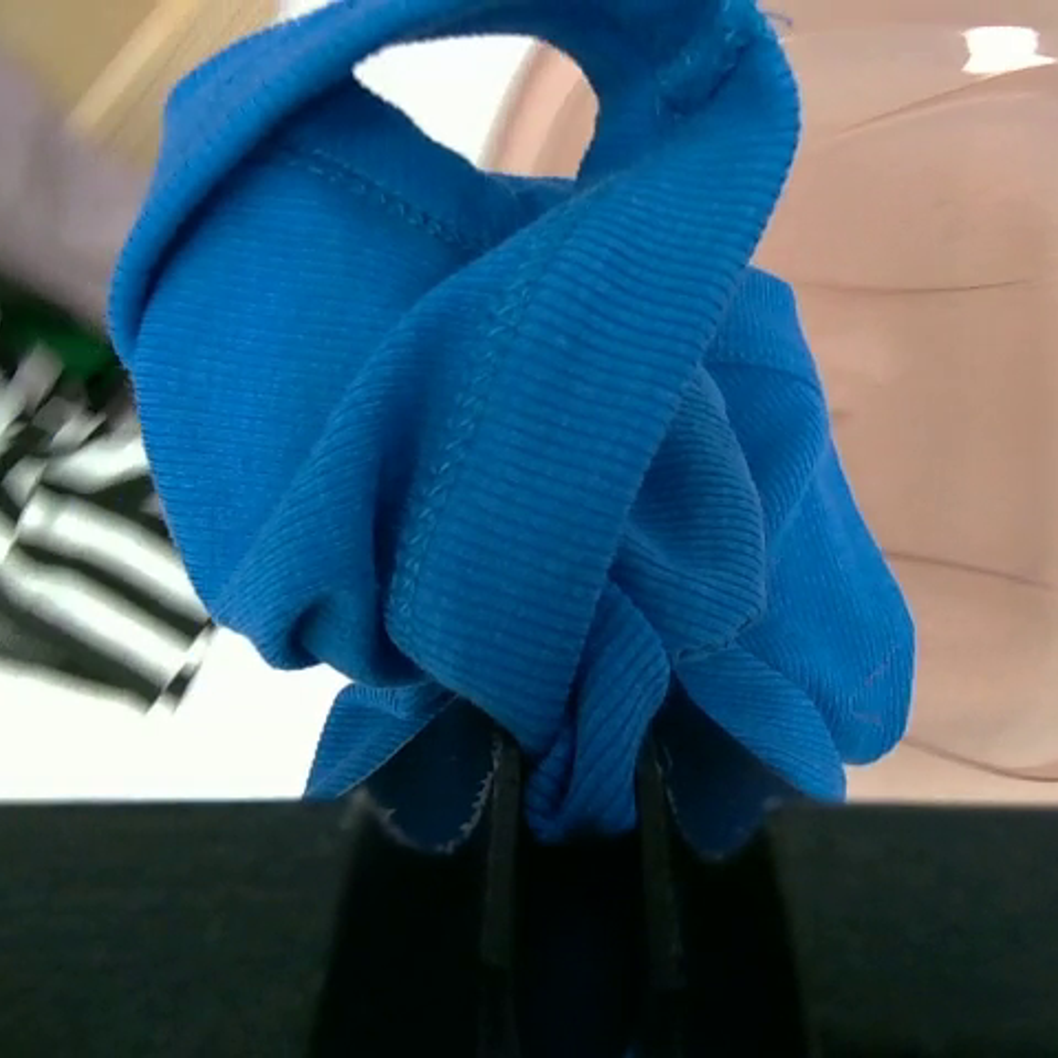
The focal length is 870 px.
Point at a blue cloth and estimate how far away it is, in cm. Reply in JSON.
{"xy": [490, 430], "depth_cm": 9.2}
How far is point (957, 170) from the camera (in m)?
0.466
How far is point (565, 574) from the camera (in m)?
0.091
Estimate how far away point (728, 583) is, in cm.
11.5
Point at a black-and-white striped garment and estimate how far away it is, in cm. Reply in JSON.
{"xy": [25, 549], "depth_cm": 43.7}
